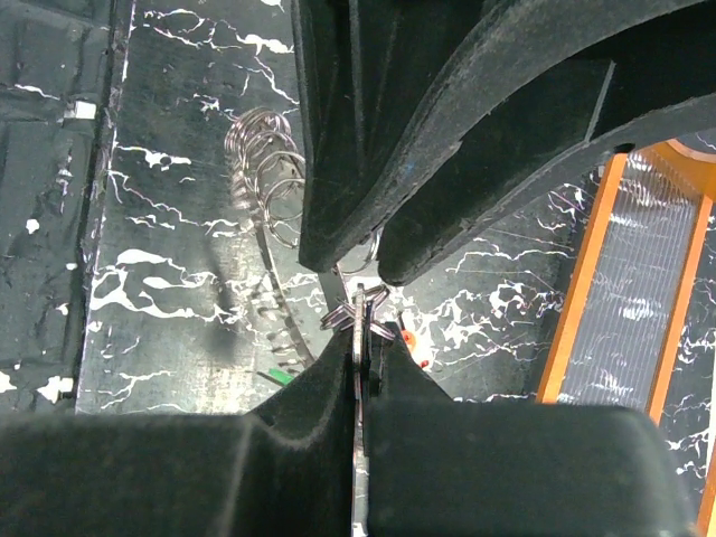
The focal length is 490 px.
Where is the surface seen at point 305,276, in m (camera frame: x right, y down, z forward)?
(-0.037, 0.006, 0.358)

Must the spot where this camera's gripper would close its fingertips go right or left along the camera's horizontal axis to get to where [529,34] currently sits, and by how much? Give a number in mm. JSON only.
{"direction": "right", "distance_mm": 25}

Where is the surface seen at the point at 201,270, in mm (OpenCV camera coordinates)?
(-102, 1, 329)

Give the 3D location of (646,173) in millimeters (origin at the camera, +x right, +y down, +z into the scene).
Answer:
(327, -107, 525)

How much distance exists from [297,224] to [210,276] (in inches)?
2.76

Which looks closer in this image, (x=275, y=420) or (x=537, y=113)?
(x=275, y=420)

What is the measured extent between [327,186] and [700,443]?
0.674 meters

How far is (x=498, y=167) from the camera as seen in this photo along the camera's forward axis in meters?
0.130

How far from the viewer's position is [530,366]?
0.453m

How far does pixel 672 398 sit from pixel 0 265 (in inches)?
25.82

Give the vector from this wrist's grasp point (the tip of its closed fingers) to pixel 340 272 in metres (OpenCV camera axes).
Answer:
(-0.015, -0.016, 0.204)

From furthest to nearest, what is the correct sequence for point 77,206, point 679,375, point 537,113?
1. point 679,375
2. point 77,206
3. point 537,113

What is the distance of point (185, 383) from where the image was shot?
32.4 cm

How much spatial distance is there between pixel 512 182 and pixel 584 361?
16.34 inches

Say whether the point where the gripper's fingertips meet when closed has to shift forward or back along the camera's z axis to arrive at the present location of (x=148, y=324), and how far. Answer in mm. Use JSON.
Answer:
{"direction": "forward", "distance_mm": 166}

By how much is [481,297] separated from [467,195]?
0.304 metres

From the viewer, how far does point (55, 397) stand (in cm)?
29.6

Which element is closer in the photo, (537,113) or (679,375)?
(537,113)

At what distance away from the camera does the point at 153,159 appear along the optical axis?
1.039 feet

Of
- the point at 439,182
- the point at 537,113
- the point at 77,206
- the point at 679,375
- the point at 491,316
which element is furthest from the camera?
the point at 679,375

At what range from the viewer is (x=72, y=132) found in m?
0.300

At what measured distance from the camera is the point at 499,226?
437mm

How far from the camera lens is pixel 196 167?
0.327 meters

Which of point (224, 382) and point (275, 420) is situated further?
point (224, 382)

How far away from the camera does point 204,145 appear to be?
1.081 feet

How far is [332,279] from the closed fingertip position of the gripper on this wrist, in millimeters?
211

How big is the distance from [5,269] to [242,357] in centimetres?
14.4
